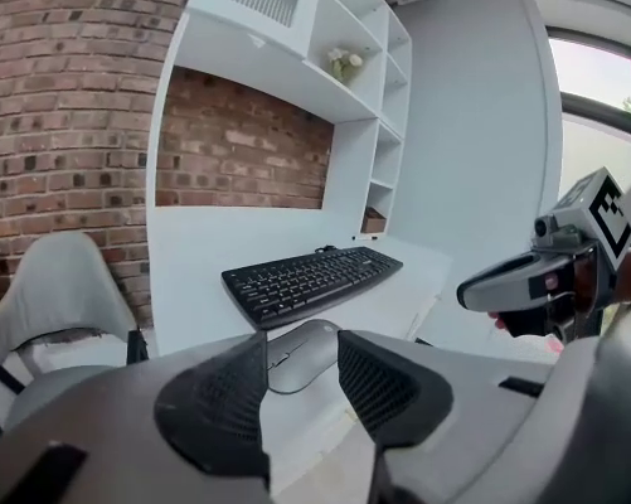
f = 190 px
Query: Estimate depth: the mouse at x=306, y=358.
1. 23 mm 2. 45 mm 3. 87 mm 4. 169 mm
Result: 4
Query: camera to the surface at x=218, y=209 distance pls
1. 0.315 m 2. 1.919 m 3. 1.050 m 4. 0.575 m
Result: 4
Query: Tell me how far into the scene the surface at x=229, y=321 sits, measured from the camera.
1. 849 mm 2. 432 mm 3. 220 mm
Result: 3
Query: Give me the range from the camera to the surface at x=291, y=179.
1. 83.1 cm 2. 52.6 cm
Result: 1
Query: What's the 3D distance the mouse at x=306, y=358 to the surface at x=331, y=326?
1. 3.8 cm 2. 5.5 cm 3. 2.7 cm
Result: 2
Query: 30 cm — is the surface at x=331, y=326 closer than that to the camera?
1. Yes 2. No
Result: 1
